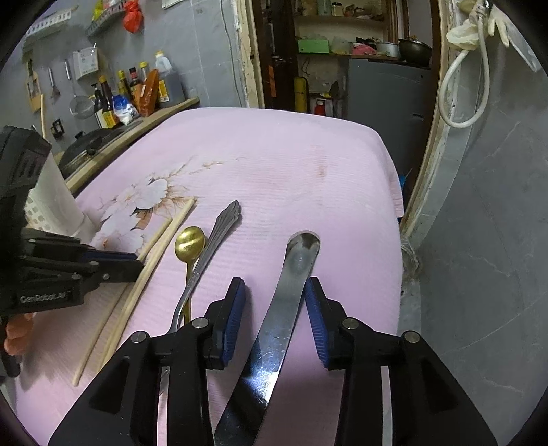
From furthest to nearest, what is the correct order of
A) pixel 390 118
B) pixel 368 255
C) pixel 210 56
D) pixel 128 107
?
pixel 390 118, pixel 128 107, pixel 210 56, pixel 368 255

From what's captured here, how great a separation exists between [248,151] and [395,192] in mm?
349

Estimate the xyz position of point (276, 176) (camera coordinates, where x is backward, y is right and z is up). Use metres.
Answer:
(-0.212, 0.005, 0.054)

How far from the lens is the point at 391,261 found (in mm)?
134

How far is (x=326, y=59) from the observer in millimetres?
1338

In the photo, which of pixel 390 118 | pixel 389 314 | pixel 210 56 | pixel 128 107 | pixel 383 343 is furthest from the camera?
pixel 390 118

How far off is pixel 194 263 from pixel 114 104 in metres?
0.889

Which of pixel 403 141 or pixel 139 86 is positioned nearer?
pixel 139 86

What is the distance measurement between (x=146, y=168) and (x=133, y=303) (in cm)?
22.6

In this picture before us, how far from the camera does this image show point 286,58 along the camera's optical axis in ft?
3.664

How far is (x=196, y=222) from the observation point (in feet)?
0.592

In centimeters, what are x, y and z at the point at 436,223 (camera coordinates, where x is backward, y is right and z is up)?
(-74.2, 74.8, 2.4)

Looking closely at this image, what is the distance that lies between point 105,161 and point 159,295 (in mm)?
501

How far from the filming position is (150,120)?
0.555m

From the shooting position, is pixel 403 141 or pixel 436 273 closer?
pixel 436 273

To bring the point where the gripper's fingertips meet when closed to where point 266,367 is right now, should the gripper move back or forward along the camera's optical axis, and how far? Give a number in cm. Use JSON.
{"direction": "back", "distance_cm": 3.8}

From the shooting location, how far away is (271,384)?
85 millimetres

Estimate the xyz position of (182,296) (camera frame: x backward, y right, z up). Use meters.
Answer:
(-0.125, -0.059, -0.045)

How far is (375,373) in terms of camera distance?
0.158 feet

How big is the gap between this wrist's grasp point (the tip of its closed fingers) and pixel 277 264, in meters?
0.017

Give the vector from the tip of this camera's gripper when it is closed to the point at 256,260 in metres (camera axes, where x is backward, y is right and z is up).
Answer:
(-0.014, -0.012, 0.015)

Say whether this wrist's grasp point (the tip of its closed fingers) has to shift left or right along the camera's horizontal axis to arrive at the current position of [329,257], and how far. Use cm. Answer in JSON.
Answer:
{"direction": "right", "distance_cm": 3.8}

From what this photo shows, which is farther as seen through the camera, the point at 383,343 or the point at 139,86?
the point at 139,86

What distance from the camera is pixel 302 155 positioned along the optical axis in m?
0.235

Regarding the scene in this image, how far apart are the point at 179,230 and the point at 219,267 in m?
0.063

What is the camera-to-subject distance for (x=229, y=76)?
620 millimetres

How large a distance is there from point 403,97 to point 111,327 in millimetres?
1243
